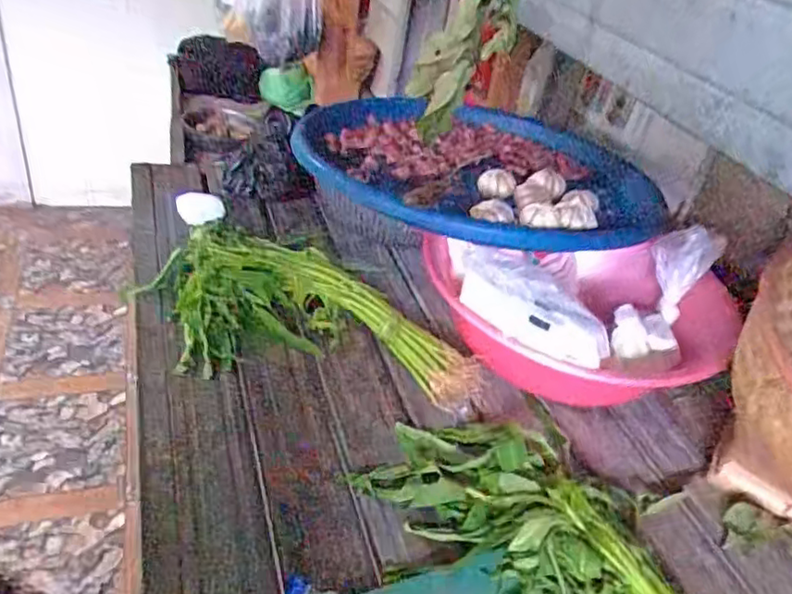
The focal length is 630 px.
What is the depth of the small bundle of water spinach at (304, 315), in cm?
74.9
